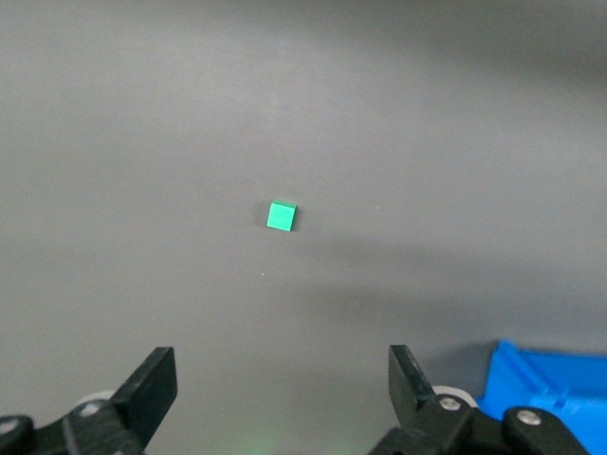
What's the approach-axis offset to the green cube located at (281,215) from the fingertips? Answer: Something like 0.388 m.
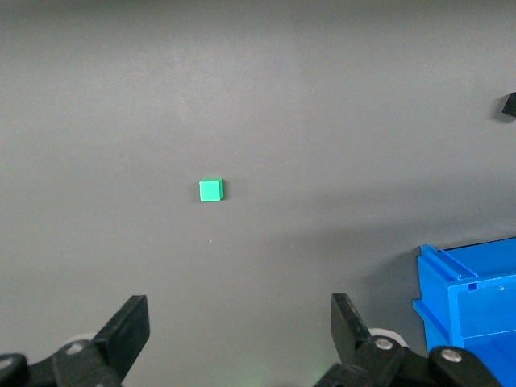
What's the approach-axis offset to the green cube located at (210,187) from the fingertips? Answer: Something like 0.405 m.
